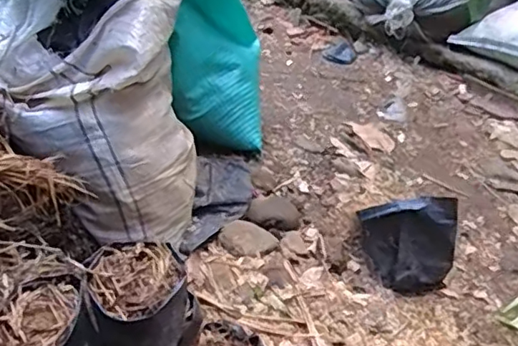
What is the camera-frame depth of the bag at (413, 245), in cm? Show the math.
Opposite edges: (361, 245), (455, 245)
Real size across the view ≈ 15.7 cm
Size in the image = 455 - 361 = 94 px
Focal length ≈ 560 px
Distance from the camera = focal length · real size / size in the image = 560 · 15.7 / 94 = 93.5 cm
